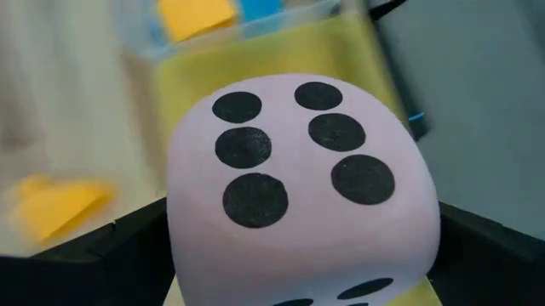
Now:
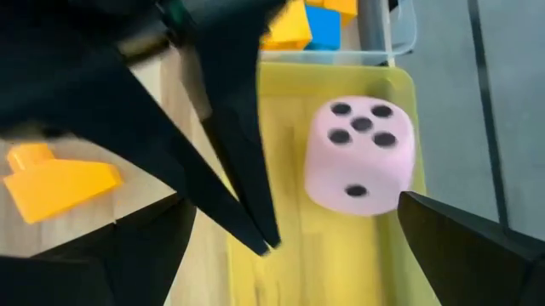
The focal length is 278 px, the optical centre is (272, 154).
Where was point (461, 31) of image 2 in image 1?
out of view
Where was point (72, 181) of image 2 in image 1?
[62, 197]
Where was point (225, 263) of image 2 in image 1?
hidden
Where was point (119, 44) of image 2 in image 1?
moved
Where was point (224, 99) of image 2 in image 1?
moved
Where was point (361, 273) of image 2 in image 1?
hidden
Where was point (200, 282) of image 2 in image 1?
hidden
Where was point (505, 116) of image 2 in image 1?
out of view
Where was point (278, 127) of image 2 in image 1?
hidden
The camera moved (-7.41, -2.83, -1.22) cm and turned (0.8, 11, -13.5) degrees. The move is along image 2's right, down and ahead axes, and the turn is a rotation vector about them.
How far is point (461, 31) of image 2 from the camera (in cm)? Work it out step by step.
In image 1: out of view, so can't triangulate
Depth ≈ 156.4 cm
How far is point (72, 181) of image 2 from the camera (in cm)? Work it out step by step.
In image 1: (62, 197)
Lens distortion: small
With the camera's turn undone = (62, 197) rotated by (-0.8, -11, 13.5) degrees = (-44, 142)
Shift in x = -44 − 72 = -116 px
Pixels from centre = -44 − 272 = -316 px
Depth = (focal length × move right − pixels from centre × move ahead) / shift = (278 × (-7.41) − (-316) × (-1.22)) / (-116) = (-2059.98 − 385.52) / (-116) = -2445.5 / (-116) = 21.1 cm
